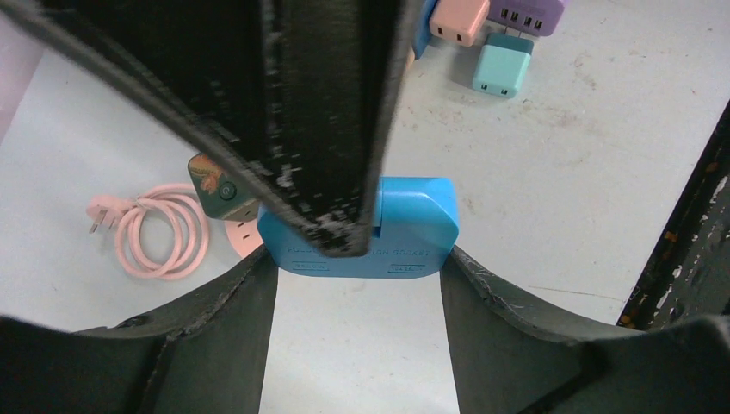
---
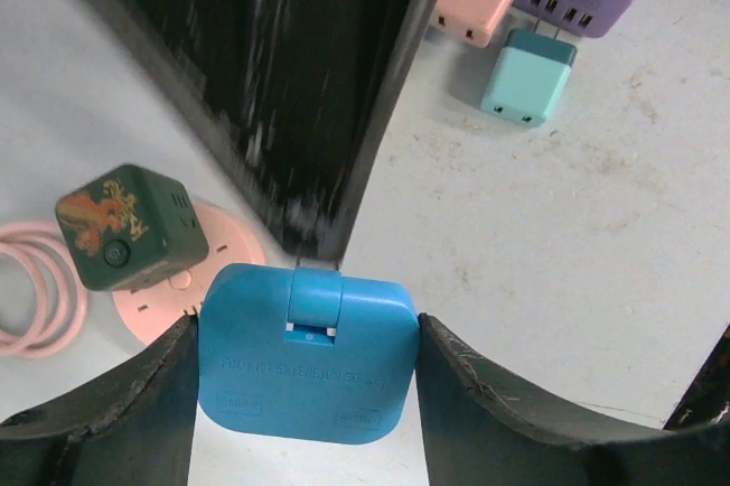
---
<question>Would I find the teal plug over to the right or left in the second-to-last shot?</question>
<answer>right</answer>
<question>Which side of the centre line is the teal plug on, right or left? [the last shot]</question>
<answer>right</answer>
